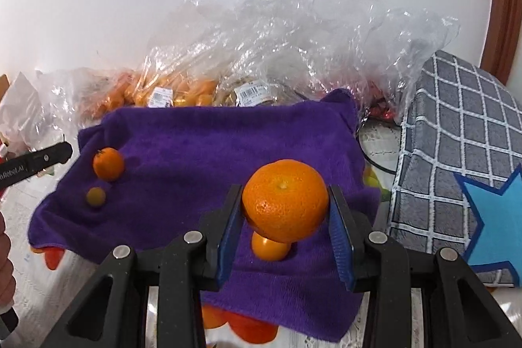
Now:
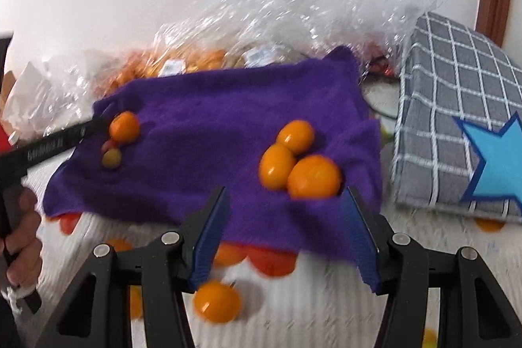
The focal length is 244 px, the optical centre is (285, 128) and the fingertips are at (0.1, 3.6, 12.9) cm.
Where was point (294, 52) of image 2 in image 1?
[289, 90]
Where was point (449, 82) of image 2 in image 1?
[453, 133]
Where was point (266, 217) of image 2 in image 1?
[252, 287]
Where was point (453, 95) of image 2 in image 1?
[456, 148]
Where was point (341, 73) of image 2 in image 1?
[338, 119]
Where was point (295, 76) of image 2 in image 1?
[290, 119]
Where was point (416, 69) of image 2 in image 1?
[419, 121]
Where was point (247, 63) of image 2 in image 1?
[238, 100]
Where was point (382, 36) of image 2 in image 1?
[386, 79]
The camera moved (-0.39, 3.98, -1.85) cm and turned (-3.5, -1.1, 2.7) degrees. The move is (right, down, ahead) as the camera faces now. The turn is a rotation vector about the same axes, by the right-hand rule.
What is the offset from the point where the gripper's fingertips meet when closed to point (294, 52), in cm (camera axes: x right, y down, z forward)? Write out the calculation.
In image 1: (289, 90)
Lens distortion: too large to triangulate
Estimated depth ~ 34.0 cm
Right of the camera ~ 1.3 cm
Down from the camera ~ -11.1 cm
Offset = (right, down, depth) - fingertips = (1.3, -11.1, 34.0) - (0.1, 3.6, 12.9) = (1.2, -14.7, 21.1) cm
Would closing now pinch that exact spot? no
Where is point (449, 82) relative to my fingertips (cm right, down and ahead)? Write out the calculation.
In image 1: (453, 133)
Lens distortion: too large to triangulate
Estimated depth ~ 25.4 cm
Right of the camera ~ 20.8 cm
Down from the camera ~ -6.0 cm
Offset = (right, down, depth) - fingertips = (20.8, -6.0, 25.4) - (0.1, 3.6, 12.9) = (20.7, -9.6, 12.5) cm
Would closing now pinch that exact spot? no
